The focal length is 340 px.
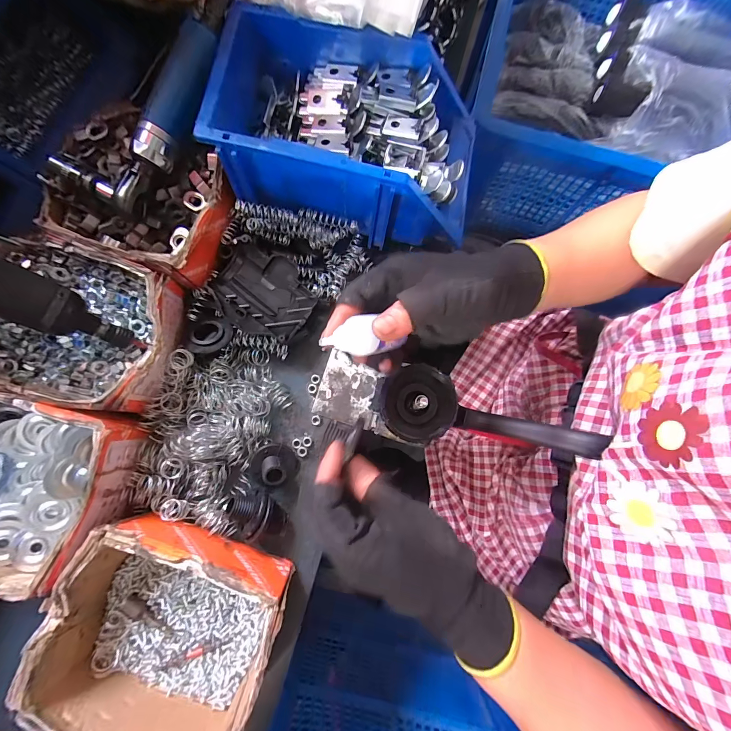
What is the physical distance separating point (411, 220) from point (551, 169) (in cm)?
38.4

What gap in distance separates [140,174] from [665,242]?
434 mm

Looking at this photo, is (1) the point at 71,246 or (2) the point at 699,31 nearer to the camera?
(1) the point at 71,246

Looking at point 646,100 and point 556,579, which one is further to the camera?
point 646,100

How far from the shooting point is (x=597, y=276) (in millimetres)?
295

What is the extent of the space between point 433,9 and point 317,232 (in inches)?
9.30

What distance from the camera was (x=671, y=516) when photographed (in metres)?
0.18

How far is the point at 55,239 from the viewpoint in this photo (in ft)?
0.98

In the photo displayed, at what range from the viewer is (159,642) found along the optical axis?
29.2 centimetres

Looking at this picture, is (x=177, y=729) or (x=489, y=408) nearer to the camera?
(x=177, y=729)

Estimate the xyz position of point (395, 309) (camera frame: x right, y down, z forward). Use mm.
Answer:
(19, -35, 211)

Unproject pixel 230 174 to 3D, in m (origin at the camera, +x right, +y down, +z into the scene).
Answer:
(-0.121, -0.170, 0.302)

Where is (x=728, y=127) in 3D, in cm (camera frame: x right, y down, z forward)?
(65.0, -42.6, 60.3)

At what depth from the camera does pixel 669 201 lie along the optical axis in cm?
26.7

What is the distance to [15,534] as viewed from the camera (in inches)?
10.94

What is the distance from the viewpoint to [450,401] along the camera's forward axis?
307 millimetres

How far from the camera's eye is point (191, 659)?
0.29 metres

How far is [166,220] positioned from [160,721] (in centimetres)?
43.5

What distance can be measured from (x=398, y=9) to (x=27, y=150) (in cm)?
37.8

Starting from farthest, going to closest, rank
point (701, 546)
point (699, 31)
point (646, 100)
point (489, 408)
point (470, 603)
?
point (699, 31) > point (646, 100) > point (489, 408) > point (470, 603) > point (701, 546)

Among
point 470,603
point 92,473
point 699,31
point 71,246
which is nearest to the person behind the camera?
point 470,603

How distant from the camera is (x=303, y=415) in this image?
0.35 m

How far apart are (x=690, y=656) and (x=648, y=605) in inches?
0.89
